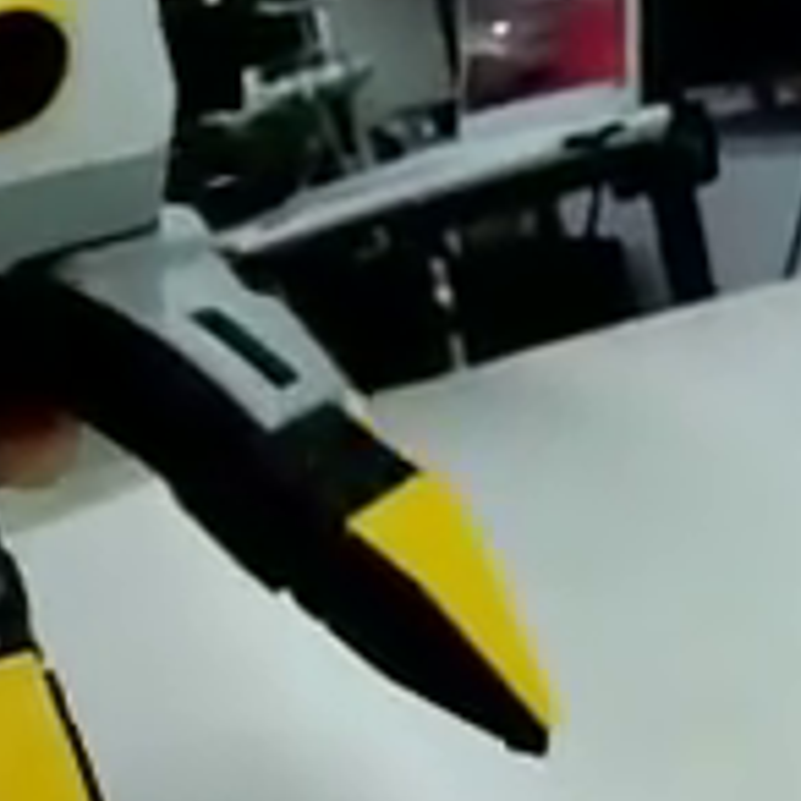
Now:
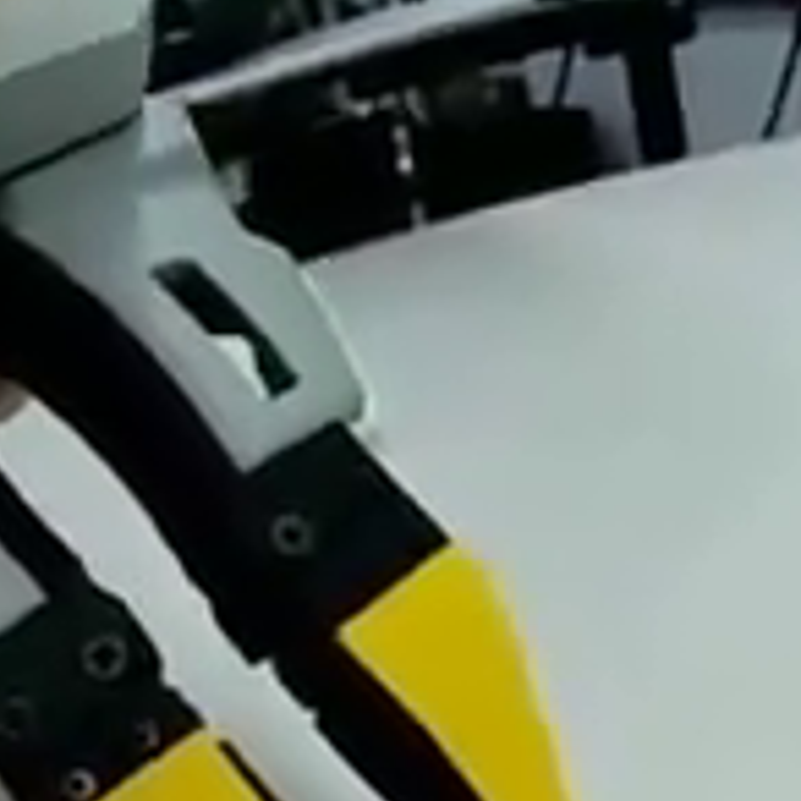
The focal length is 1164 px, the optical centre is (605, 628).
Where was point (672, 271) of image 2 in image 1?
[699, 407]
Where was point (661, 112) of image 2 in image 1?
[687, 252]
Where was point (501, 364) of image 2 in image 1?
[541, 501]
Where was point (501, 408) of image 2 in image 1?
[541, 543]
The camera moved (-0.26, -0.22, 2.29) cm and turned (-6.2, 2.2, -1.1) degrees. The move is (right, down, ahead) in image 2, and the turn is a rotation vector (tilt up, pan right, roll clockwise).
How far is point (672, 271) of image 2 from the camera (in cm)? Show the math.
Same point in image 1: (699, 407)
Lens distortion: too large to triangulate
Depth ≈ 43.3 cm
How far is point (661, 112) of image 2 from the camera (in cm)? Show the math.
Same point in image 1: (687, 252)
Lens distortion: too large to triangulate
Depth ≈ 71.5 cm
